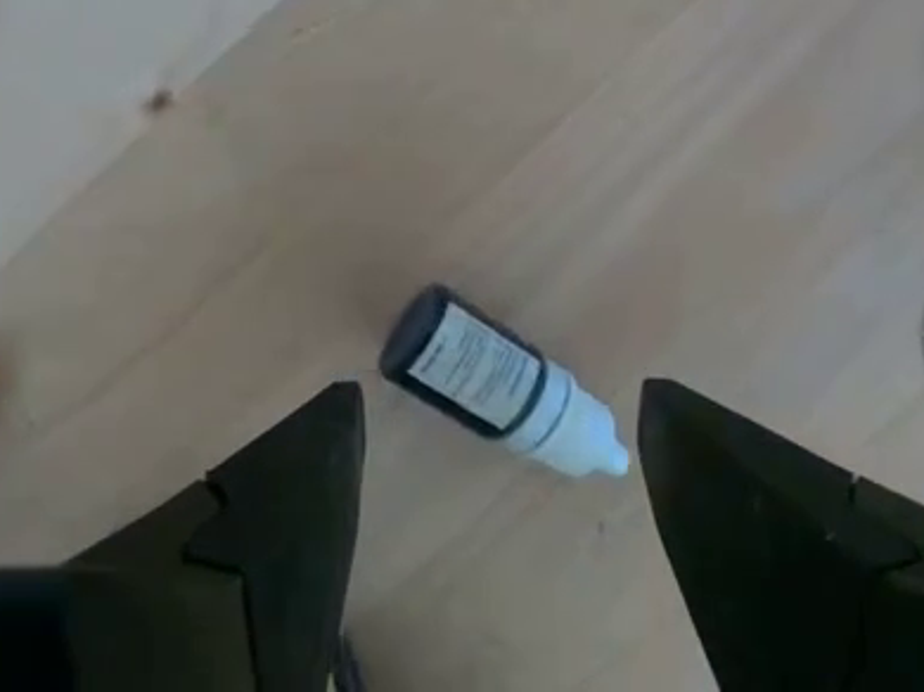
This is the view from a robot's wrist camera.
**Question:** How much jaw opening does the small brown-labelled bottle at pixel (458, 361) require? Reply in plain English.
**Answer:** It measures about 16 mm.

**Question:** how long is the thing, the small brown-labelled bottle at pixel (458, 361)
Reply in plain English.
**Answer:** Roughly 48 mm.

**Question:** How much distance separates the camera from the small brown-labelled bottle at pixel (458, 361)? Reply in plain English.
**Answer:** Around 119 mm.

